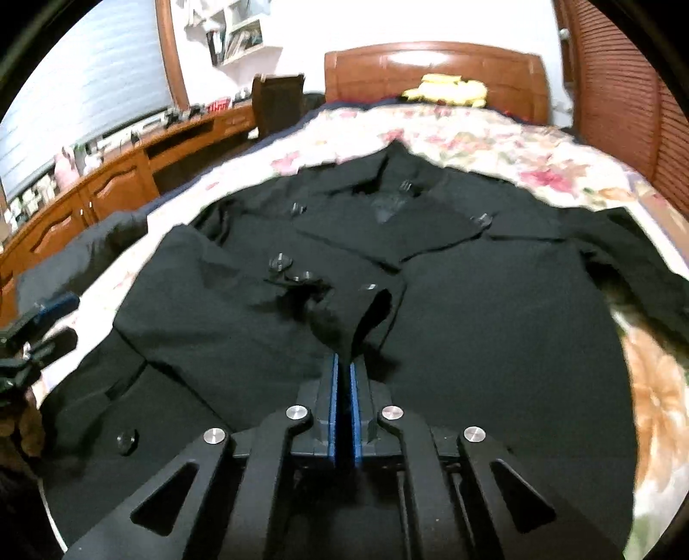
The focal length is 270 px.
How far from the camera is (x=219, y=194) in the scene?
500 millimetres

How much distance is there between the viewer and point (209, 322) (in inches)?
7.62

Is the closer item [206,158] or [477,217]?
[477,217]

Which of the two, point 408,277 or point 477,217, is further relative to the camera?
point 477,217

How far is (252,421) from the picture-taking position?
13.3 centimetres

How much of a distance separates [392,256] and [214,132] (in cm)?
158.8

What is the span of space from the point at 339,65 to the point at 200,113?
0.960 metres

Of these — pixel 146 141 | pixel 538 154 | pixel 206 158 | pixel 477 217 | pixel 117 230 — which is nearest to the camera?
pixel 477 217

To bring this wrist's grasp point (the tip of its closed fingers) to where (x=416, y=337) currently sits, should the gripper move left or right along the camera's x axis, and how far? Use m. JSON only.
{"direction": "right", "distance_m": 0.045}

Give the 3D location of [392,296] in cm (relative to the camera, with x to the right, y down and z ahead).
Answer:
(3.7, 0.2, 19.5)

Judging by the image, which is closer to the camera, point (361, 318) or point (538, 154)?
point (361, 318)

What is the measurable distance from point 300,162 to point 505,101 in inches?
55.03

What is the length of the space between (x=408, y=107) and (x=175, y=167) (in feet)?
4.181

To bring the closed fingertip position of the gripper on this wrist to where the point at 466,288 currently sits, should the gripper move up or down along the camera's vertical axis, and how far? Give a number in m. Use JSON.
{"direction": "up", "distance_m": 0.041}

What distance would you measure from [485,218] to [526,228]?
47 mm

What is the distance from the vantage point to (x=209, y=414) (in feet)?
0.461

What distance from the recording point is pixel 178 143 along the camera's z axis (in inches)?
43.41

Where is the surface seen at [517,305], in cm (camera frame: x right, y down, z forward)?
(12.5, 0.8, 16.2)

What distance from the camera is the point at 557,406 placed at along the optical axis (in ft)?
0.334

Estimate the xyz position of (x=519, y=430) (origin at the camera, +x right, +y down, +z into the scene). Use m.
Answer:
(0.088, 0.068, 0.099)

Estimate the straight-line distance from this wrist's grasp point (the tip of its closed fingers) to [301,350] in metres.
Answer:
0.051

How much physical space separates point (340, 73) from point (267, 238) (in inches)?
68.76

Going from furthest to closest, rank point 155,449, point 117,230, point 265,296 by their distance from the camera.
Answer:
point 117,230
point 265,296
point 155,449

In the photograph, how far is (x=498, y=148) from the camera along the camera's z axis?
0.536 meters

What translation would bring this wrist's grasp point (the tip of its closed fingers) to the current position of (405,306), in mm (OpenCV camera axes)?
(43, -28, 57)

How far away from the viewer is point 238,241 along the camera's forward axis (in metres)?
0.293

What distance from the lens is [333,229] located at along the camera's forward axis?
0.278 meters
